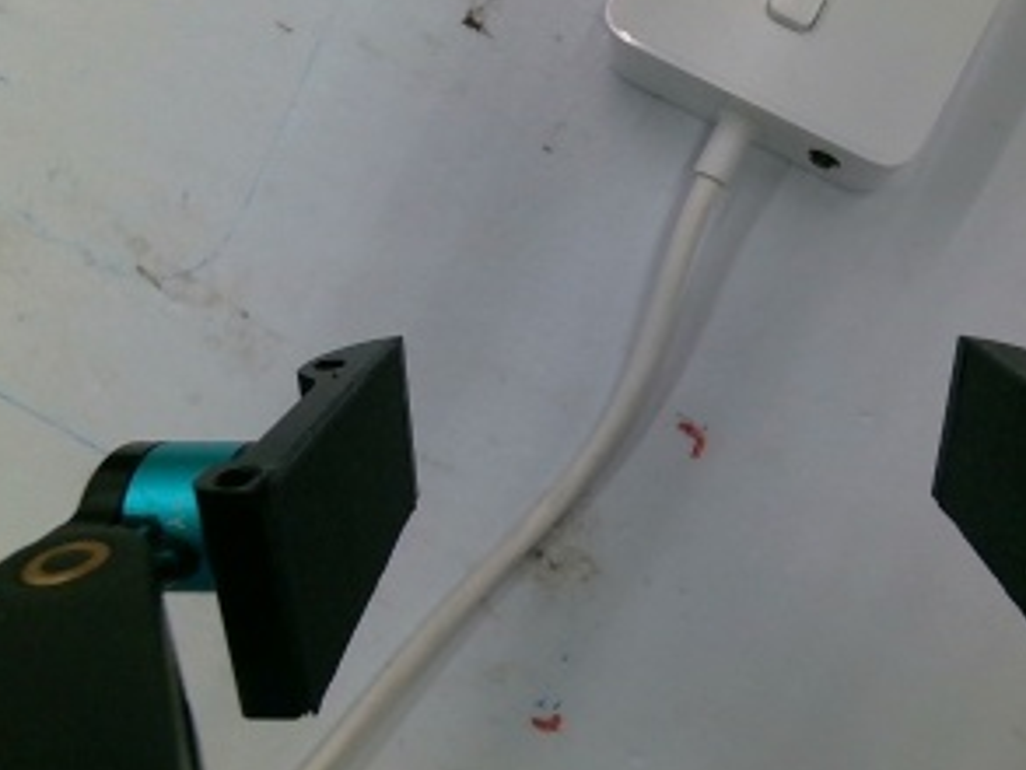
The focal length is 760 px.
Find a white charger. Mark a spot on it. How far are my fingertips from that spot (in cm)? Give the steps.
Where the fingertips would meet: pixel (677, 391), depth ≈ 11.2 cm
White charger: pixel (817, 43), depth ≈ 18.4 cm
Forward = object depth − fingertip depth = 18.4 − 11.2 = 7.2 cm
Right of the fingertips ≈ 4.1 cm
Down from the fingertips ≈ -8.3 cm
Straight-line distance = √(forward² + right² + down²) = √(7.2² + 4.1² + (-8.3)²) = 11.7 cm
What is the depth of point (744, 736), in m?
0.223
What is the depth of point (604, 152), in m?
0.219
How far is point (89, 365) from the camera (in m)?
0.237
